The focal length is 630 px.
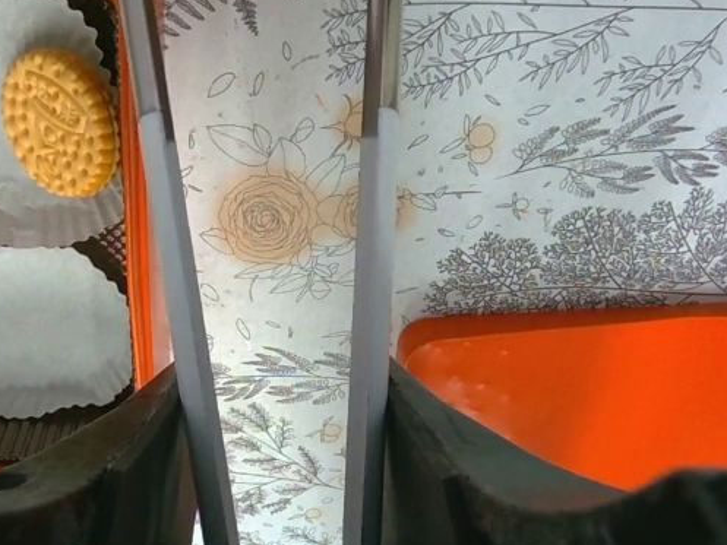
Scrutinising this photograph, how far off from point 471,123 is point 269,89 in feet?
0.25

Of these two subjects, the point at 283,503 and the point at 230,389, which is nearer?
the point at 230,389

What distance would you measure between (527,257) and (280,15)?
14.6 cm

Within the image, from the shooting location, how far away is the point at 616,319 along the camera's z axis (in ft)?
1.01

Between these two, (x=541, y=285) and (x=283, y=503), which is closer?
(x=541, y=285)

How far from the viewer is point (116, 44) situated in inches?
7.11

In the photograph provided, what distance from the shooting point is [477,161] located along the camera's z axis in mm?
255

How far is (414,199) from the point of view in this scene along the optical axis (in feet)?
0.85

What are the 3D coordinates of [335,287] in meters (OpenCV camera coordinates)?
(-0.013, 0.006, 0.278)

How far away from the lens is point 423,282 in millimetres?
284

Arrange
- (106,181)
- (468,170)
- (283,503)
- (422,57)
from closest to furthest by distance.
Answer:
(106,181) < (422,57) < (468,170) < (283,503)

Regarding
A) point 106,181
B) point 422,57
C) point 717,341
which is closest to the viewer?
point 106,181

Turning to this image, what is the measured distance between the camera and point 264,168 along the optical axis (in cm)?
24.3

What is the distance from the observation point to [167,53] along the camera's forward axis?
0.700 ft

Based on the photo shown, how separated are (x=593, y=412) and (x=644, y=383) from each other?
2.9 centimetres

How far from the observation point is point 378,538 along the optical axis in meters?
0.12

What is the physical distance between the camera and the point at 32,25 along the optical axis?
187mm

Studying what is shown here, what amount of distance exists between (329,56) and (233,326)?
126 mm

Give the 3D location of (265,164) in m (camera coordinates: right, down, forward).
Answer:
(-0.038, -0.042, 0.242)

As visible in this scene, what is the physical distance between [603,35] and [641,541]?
9.07 inches

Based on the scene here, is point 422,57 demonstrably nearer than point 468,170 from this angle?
Yes

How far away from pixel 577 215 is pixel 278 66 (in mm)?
139

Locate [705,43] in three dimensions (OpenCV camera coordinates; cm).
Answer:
(12.2, -8.3, 24.3)
